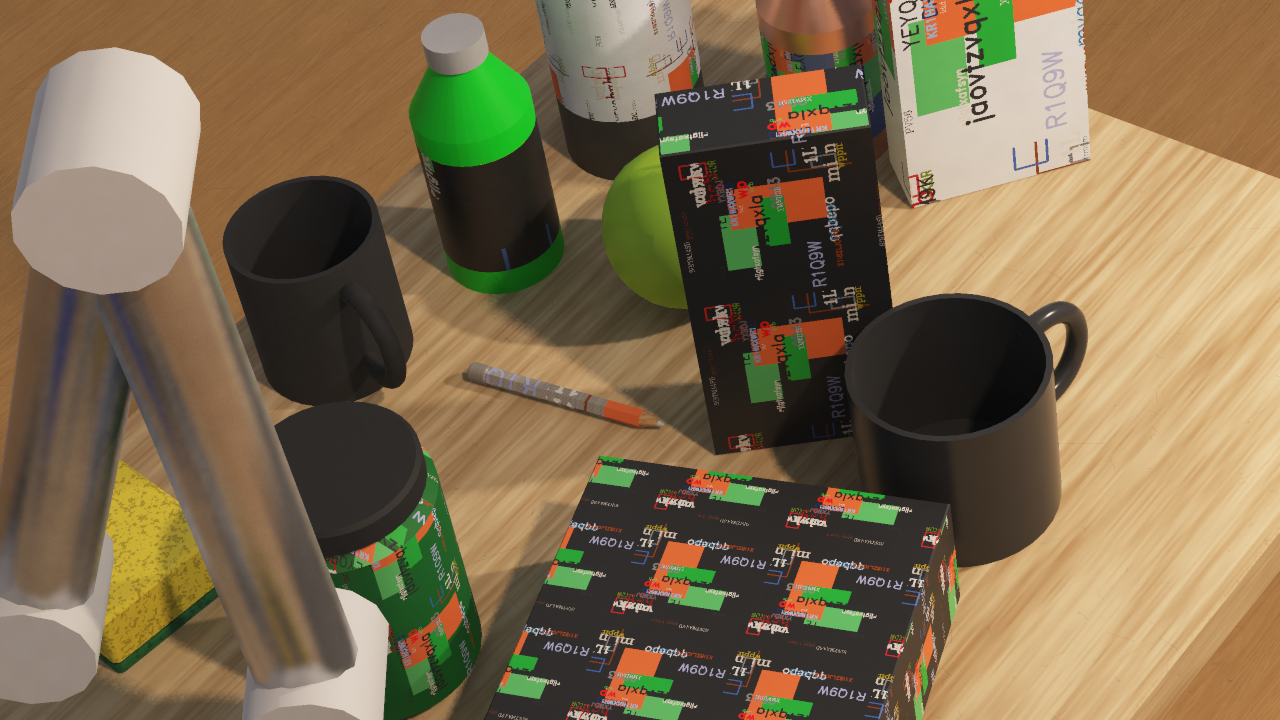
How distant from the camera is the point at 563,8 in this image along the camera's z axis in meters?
1.411

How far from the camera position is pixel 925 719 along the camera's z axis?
1211mm

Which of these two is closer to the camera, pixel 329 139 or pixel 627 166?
pixel 627 166

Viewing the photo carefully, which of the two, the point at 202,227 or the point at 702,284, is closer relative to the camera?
the point at 702,284

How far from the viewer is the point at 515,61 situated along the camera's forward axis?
9.802 ft

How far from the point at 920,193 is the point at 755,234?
211mm

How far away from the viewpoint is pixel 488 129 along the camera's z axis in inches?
53.82

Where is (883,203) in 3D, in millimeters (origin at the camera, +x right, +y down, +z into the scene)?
(122, -78, 1442)

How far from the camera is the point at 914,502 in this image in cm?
121.5

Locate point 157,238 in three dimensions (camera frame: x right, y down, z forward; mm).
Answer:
(-154, -39, 920)

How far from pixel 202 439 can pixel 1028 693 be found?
39.7 cm

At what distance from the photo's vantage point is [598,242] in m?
1.453

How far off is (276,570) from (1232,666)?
1400mm

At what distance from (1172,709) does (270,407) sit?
109.2 centimetres

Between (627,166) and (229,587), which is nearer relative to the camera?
(229,587)

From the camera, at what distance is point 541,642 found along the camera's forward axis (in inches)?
46.89

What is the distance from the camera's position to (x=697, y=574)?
1205mm

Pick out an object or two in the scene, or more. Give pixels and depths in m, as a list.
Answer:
- mug (330, 310): 1.356 m
- bottle (483, 162): 1.376 m
